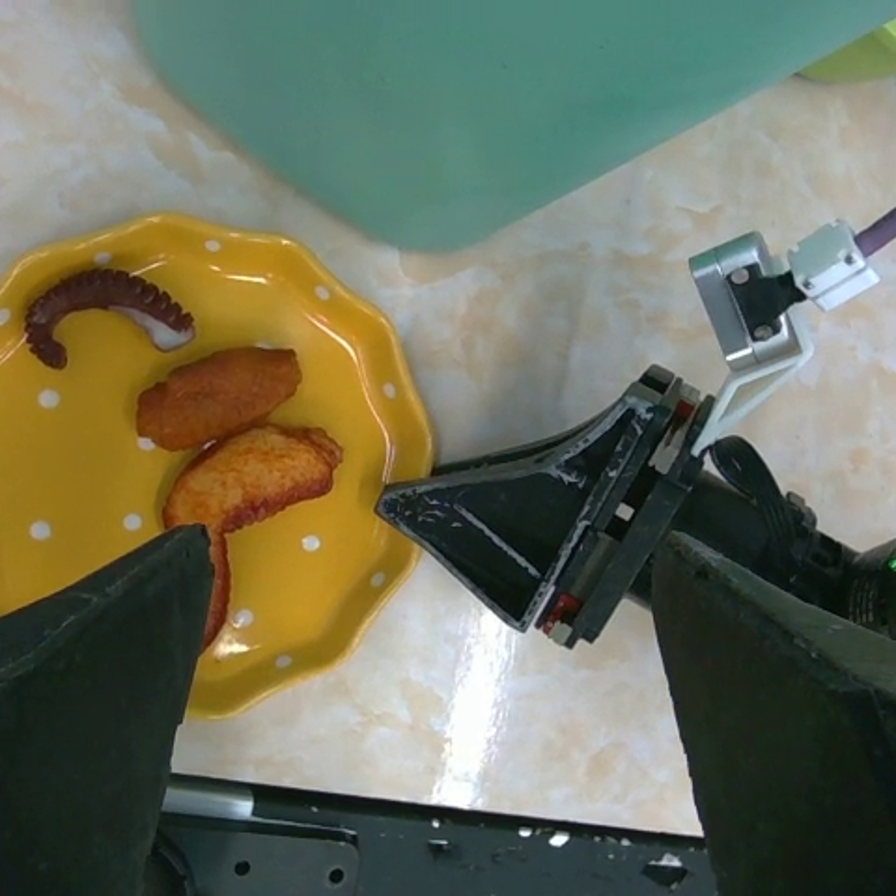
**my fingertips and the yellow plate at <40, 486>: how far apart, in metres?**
0.220 metres

